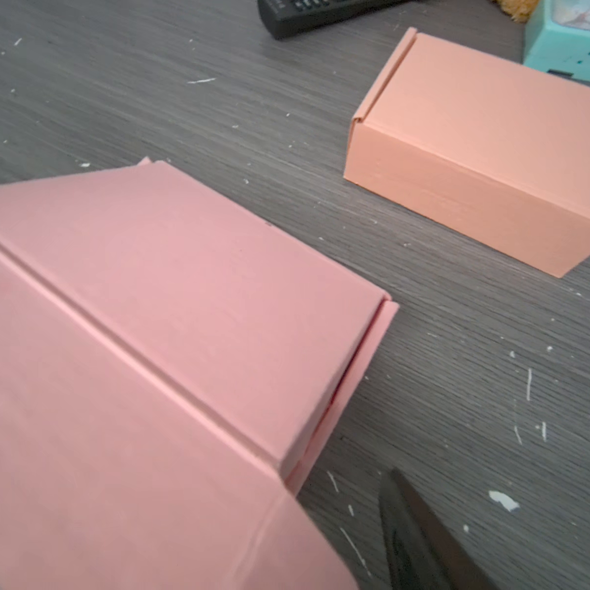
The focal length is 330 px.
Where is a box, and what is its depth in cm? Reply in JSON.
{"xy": [504, 150], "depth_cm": 18.6}
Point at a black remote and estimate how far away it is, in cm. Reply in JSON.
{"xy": [295, 21], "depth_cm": 28.4}
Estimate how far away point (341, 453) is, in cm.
16.3
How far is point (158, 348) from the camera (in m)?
0.087
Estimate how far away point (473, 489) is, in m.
0.155
